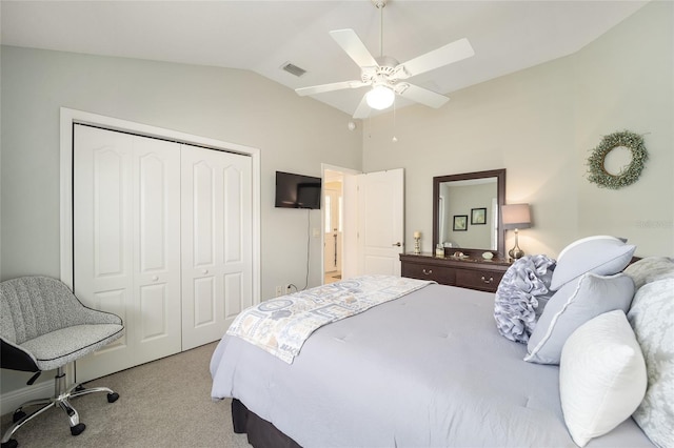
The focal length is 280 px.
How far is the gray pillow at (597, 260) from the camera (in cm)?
118.8
